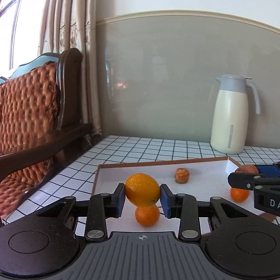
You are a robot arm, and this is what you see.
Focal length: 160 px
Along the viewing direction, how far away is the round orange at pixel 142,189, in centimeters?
approx. 13.7 centimeters

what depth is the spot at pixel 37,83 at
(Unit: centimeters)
approx. 57.6 centimeters

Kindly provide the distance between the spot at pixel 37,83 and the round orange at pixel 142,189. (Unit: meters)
approx. 0.701 meters

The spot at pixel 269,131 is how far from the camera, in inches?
approx. 22.1 inches

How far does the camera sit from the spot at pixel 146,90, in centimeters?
approx. 66.8 centimeters

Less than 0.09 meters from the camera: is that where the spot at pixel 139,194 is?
no

